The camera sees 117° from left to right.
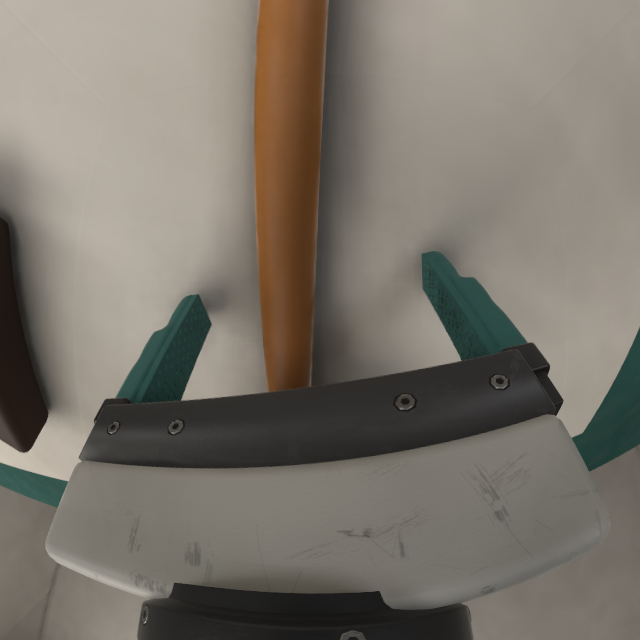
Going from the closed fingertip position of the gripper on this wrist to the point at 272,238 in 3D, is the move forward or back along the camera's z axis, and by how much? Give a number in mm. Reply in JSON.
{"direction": "back", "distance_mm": 34}

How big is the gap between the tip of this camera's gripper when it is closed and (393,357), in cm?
7.2

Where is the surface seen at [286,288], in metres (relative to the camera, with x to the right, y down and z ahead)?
(-0.014, -0.013, 0.130)

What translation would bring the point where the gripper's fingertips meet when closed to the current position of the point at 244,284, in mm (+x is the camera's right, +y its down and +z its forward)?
(-34, -3, 5)

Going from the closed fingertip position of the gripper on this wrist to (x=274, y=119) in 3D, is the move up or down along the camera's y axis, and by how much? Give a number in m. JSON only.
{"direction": "up", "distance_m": 0.054}

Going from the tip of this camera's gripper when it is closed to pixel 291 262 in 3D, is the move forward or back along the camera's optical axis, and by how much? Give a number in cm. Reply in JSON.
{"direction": "back", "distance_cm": 2.8}

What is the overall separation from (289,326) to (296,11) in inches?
5.06

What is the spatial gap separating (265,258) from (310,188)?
3.4cm

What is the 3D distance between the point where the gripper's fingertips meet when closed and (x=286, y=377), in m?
0.05

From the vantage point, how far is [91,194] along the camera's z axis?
0.12m

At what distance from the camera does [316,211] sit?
0.12 meters

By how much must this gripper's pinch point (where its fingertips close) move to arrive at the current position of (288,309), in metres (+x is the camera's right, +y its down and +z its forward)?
(-0.009, 0.010, -0.016)

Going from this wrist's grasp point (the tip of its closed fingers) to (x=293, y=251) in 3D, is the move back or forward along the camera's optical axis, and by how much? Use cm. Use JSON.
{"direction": "back", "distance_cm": 3.1}

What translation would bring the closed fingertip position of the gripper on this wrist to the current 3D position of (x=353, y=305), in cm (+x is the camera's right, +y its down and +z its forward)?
(2.3, 0.7, 1.4)

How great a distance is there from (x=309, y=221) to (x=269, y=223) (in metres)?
0.02

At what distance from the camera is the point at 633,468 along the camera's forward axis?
1.38 m

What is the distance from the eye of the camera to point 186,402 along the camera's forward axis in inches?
2.75

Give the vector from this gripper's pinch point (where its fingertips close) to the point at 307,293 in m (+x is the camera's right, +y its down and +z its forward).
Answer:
(0.000, 0.003, -0.015)

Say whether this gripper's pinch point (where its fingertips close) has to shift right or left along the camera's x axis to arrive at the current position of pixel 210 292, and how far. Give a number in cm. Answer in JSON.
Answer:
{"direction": "left", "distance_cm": 5.3}

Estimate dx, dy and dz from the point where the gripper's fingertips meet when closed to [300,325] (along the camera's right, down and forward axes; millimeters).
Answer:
(-4, 17, -8)
